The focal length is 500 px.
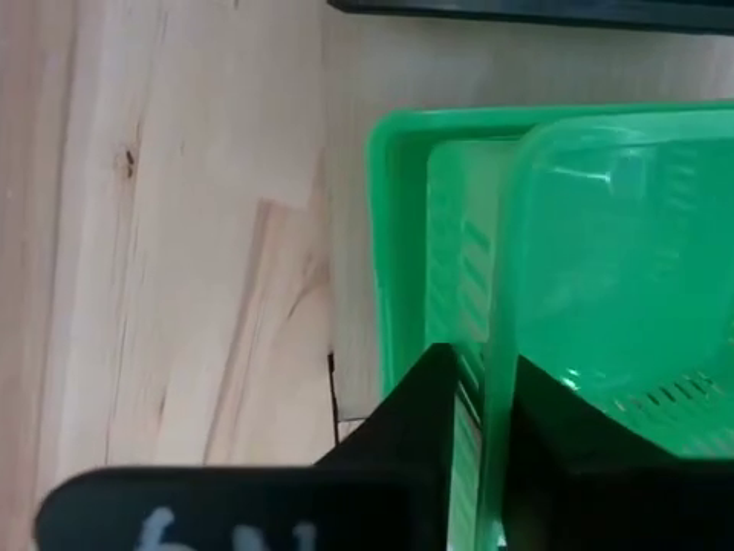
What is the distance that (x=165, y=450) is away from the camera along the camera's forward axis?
264mm

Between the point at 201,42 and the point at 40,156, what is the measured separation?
0.256ft

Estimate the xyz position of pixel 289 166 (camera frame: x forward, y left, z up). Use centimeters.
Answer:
(21.8, 3.3, 4.7)

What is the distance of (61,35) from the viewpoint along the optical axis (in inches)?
7.53

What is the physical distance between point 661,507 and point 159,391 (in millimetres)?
249

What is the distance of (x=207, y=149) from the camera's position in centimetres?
21.2

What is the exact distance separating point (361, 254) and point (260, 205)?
1.98 inches

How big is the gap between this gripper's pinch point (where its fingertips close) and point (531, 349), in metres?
0.085

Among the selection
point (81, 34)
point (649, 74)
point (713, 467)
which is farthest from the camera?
point (649, 74)

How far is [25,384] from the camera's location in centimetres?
24.1

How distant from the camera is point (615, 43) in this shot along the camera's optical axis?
213 mm

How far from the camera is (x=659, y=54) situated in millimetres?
217

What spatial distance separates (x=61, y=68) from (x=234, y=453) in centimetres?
19.4

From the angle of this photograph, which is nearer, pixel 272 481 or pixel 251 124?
pixel 272 481

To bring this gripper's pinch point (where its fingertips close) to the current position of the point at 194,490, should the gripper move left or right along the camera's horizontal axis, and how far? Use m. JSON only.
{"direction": "left", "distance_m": 0.033}

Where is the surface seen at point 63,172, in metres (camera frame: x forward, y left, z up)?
(0.209, 0.121, 0.041)

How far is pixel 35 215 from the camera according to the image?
214mm

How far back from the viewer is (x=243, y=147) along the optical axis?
0.698 feet

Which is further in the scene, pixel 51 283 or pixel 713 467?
pixel 51 283

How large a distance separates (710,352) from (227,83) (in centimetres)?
23.1

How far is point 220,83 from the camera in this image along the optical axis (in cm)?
20.3

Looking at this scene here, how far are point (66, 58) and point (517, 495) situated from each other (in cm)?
21.4

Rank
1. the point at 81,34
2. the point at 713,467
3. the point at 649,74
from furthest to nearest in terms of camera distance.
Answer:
1. the point at 649,74
2. the point at 81,34
3. the point at 713,467

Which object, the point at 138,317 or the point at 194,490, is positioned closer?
the point at 194,490

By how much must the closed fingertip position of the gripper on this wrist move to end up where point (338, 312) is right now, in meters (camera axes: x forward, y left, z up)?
(0.139, 0.034, 0.000)

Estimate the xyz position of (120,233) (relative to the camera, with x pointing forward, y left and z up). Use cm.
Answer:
(22.0, 10.5, 1.8)

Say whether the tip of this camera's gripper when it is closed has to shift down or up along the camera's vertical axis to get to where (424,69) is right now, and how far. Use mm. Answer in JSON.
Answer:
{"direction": "up", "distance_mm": 107}
